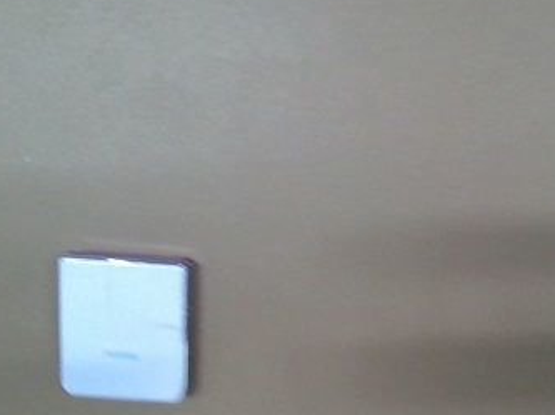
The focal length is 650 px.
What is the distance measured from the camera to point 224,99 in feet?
1.227

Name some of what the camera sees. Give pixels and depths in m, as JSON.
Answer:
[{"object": "phone", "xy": [122, 325], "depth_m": 0.386}]

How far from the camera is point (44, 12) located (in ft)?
1.268

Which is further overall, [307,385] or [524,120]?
[307,385]

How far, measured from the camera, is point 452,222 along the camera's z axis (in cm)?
35.8

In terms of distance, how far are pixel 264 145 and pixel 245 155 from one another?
0.012m

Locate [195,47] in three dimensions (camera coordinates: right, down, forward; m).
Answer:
(-0.044, -0.089, 0.373)

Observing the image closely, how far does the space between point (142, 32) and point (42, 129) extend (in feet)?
0.269

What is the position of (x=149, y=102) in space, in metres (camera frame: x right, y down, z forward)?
(-0.071, -0.059, 0.382)

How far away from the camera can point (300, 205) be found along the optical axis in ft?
1.226

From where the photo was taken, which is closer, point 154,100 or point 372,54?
point 372,54

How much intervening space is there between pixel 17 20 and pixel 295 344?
24.4cm

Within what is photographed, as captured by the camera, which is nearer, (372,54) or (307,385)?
(372,54)

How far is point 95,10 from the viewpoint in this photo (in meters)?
0.381

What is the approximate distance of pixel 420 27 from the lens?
34.9 cm

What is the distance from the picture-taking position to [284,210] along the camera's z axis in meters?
0.376

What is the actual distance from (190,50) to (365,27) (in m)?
0.098

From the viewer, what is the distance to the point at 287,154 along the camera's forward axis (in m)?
0.371
